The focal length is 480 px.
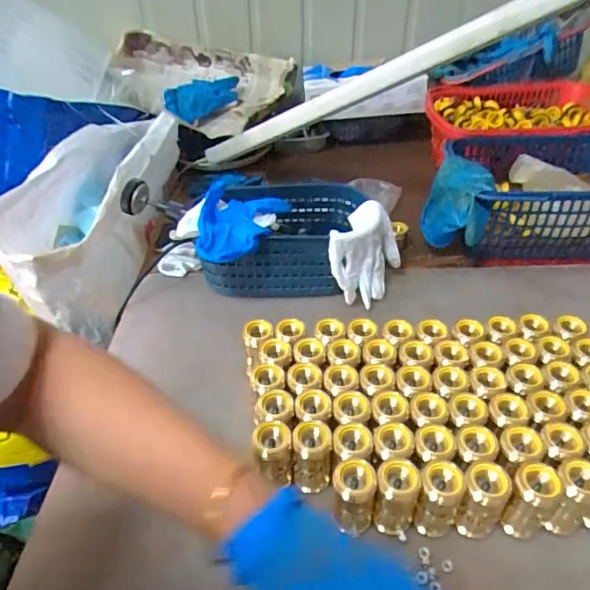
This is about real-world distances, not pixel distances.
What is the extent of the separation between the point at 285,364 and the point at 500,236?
1.136 feet

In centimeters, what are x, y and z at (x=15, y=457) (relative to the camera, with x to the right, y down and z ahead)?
(-53.6, 31.1, 91.8)

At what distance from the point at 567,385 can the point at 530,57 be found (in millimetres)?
601

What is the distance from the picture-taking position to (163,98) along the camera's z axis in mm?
892

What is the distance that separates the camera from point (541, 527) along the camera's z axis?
1.225 ft

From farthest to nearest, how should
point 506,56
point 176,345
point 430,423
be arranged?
point 506,56 > point 176,345 > point 430,423

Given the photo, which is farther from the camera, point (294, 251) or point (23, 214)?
point (23, 214)

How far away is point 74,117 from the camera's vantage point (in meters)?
0.713

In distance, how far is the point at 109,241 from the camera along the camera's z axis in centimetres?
61.8

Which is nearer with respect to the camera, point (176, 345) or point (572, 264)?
point (176, 345)

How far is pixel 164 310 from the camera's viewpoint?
1.969ft

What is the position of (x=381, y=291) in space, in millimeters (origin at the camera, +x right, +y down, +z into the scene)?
(106, -4, 592)

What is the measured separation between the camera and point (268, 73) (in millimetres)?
933

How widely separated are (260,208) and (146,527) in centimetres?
36.6

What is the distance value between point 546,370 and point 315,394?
21.0 cm

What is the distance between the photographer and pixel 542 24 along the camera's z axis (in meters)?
0.703

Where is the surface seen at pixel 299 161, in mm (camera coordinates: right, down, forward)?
(9, -260, 933)

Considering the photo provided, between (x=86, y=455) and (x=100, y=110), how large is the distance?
2.018ft

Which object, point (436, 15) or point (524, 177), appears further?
point (436, 15)

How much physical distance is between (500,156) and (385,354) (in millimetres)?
399

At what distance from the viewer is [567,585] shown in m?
0.342

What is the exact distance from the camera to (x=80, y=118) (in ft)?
2.345

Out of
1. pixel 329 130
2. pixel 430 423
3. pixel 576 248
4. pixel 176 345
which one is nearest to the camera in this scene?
pixel 430 423
